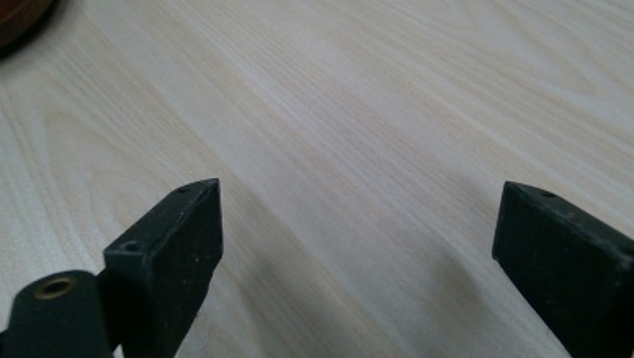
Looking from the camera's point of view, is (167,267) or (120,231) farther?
(120,231)

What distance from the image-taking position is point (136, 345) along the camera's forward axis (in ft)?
0.214

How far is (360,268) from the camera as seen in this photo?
113mm

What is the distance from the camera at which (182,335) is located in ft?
0.239

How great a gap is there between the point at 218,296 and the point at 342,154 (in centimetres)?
6.4

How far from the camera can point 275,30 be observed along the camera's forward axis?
0.162 metres

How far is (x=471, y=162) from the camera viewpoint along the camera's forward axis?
0.429 ft

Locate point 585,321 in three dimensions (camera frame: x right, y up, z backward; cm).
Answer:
(4.5, -2.4, -5.8)

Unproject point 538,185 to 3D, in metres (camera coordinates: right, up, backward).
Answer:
(0.080, -0.002, -0.127)

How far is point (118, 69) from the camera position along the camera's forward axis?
15.2 cm

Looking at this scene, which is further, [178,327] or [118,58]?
[118,58]

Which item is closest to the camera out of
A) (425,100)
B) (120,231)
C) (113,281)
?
(113,281)

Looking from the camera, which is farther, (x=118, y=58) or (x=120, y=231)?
(x=118, y=58)

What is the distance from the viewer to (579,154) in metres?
0.132

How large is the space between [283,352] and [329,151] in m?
0.069

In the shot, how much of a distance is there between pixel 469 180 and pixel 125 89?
141 millimetres

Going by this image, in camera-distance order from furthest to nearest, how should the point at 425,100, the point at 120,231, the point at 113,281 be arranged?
the point at 425,100 → the point at 120,231 → the point at 113,281

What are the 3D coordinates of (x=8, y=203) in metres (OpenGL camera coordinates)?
(-0.107, -0.008, -0.124)

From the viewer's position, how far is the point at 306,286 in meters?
0.111

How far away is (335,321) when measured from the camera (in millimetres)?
106

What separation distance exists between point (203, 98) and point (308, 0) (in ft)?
0.243

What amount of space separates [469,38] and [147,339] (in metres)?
0.167

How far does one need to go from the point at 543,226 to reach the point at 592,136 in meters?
0.096
